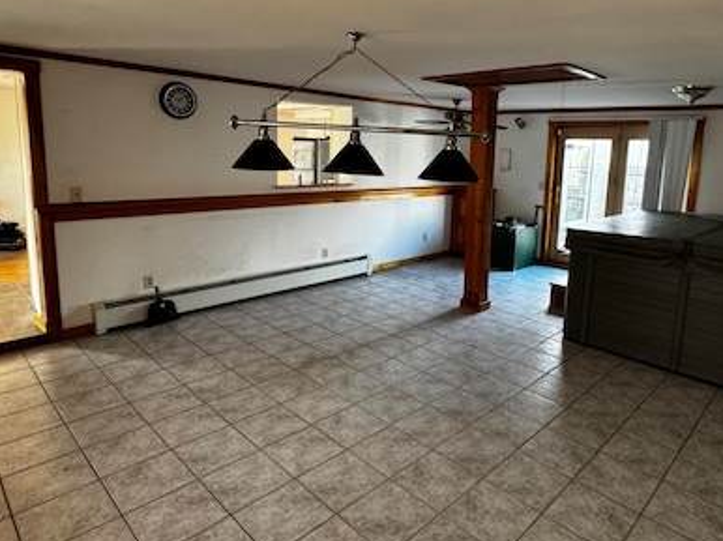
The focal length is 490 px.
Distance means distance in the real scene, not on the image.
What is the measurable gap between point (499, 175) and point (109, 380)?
5.71 meters

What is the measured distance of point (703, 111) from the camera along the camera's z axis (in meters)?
5.08

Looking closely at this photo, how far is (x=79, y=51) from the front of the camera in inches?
152

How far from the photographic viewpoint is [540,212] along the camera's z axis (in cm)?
693

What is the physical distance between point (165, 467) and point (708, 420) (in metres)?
3.23

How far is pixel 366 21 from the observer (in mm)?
2503

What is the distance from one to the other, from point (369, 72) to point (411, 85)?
33.3 inches

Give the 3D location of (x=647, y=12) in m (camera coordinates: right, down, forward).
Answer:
(1.31, -1.19, 2.02)

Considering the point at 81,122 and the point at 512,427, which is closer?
the point at 512,427

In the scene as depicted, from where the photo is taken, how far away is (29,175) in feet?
13.6

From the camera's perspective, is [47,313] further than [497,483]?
Yes

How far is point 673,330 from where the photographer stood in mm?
3619

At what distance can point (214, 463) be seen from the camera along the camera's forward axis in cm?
282

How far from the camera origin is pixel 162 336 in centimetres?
450

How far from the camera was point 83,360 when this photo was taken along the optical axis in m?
4.07

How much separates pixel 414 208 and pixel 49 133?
435 centimetres

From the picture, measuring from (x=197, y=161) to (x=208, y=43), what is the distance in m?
1.73

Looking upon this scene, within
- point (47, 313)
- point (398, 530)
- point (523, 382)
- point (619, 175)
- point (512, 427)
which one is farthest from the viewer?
point (619, 175)

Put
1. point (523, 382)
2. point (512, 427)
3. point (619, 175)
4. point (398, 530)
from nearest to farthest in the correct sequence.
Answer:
point (398, 530), point (512, 427), point (523, 382), point (619, 175)

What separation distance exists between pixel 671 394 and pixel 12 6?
4.58 m

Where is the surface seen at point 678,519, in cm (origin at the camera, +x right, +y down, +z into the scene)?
(149, 115, 226)

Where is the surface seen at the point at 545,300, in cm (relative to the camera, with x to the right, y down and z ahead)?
(212, 32, 544)

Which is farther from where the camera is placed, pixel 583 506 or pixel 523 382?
pixel 523 382
